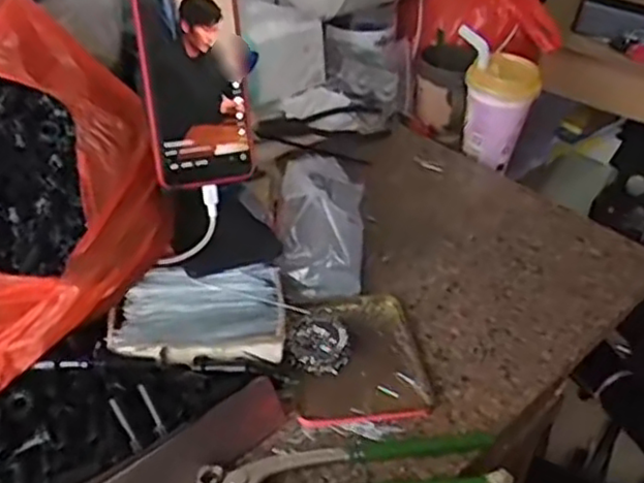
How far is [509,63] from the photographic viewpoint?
2.559 feet

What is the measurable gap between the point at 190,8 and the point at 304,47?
12.09 inches

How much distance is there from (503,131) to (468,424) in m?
0.420

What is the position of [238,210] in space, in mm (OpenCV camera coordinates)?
(-71, -27, 590)

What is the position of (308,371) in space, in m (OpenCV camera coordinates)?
(-0.010, 0.098, 0.532)

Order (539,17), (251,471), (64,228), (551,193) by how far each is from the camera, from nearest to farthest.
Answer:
(251,471) → (64,228) → (539,17) → (551,193)

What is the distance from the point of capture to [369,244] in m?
0.668

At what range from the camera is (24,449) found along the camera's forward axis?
448 mm

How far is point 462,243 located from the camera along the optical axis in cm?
67.9

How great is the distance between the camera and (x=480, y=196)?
0.753 metres

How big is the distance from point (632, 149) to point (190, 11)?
977 millimetres

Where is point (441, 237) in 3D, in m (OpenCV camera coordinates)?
(0.117, -0.004, 0.687)

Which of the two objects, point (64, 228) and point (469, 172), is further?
point (469, 172)

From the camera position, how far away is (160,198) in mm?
549

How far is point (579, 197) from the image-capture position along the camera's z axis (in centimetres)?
116.9

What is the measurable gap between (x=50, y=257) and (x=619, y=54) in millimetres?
833

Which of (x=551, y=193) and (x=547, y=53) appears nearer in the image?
(x=547, y=53)

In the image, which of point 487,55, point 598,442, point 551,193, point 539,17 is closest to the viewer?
point 487,55

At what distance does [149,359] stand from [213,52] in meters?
0.233

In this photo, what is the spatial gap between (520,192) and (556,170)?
0.413 meters

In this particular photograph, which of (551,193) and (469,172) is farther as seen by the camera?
(551,193)

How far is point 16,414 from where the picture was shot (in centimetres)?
45.4

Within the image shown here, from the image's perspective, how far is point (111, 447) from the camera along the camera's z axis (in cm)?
45.4
